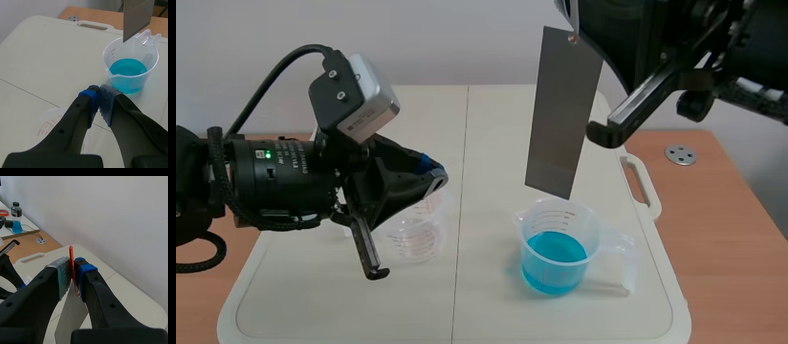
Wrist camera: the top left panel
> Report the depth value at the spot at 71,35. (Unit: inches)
That's 17.0 inches.
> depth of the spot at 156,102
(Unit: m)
About 0.271 metres.
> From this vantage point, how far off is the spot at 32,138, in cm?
It's roughly 29.2 centimetres from the lens.
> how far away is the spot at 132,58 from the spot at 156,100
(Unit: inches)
About 4.0 inches apart.
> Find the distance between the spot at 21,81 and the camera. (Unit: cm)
Depth: 38.1 centimetres.
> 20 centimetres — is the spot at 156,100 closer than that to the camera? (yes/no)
No
